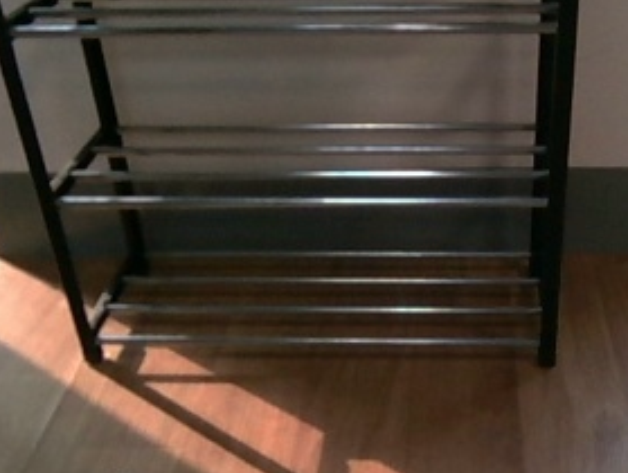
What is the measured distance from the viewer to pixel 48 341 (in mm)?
1051

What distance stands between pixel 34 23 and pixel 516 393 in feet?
2.02

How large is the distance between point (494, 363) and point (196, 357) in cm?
32.3

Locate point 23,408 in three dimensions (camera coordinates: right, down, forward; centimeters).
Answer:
(-29.2, 17.7, 94.8)

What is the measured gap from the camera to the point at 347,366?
0.96 meters

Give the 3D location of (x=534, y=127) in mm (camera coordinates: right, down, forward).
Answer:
(267, -132, 1074)

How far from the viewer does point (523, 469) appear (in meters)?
0.80

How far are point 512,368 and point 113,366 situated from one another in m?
0.43

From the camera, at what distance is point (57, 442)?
0.89 metres

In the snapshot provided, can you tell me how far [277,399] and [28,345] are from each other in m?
0.31

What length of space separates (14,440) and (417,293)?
18.66 inches

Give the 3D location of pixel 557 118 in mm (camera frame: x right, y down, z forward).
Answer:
(240, -117, 874)

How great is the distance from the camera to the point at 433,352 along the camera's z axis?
96.4 centimetres

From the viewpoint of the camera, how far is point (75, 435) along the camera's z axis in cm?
90.0

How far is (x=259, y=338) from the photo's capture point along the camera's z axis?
1003mm

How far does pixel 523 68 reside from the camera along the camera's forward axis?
1045 mm

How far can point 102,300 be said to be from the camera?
110.2cm

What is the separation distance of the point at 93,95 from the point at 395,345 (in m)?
0.48
